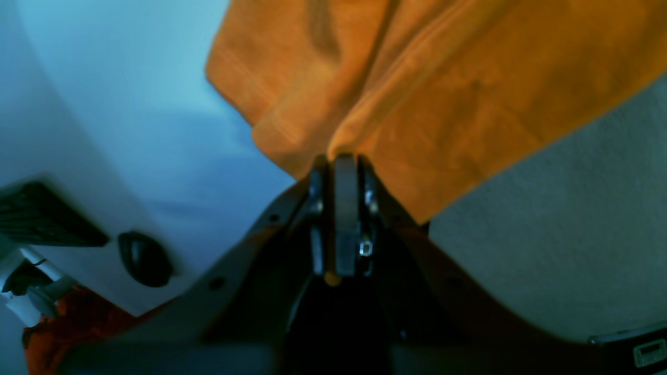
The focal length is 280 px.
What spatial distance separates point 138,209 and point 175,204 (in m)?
0.062

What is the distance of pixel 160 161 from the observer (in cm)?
26.2

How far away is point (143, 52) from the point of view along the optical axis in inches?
7.69

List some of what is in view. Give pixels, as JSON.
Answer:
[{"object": "cloth", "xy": [417, 94]}]

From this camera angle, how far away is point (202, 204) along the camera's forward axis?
284mm

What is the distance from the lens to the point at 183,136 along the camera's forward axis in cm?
23.5

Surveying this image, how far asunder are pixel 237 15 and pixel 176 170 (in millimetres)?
158

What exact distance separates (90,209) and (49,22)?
9.09 inches

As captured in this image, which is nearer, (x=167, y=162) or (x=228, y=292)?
(x=228, y=292)

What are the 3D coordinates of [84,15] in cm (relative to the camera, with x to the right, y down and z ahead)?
(-17.4, -11.9, 18.9)

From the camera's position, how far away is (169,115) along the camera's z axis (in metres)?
0.225

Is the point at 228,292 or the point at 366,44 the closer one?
the point at 228,292

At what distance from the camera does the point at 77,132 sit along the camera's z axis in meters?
0.268

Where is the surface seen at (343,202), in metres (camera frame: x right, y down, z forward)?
(0.002, 0.004, 0.096)

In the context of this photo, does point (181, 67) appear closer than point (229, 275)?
No

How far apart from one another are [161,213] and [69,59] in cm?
16.1

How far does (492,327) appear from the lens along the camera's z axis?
0.175 ft

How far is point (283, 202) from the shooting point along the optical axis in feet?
0.312
